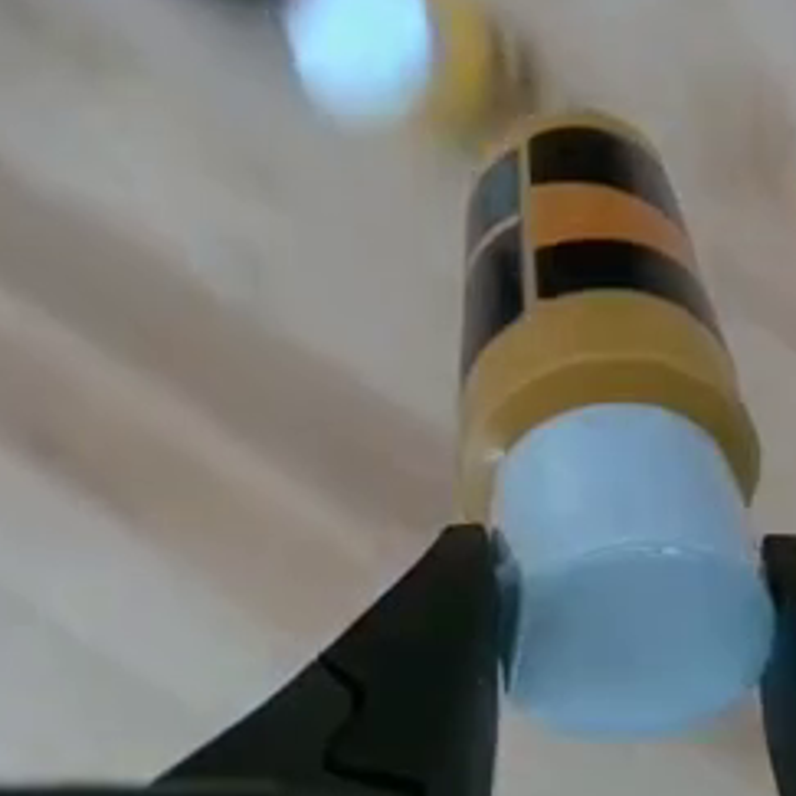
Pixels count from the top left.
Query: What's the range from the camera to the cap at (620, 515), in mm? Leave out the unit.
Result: 96
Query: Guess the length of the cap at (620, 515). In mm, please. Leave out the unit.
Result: 32
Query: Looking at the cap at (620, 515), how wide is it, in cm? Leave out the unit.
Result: 2.2
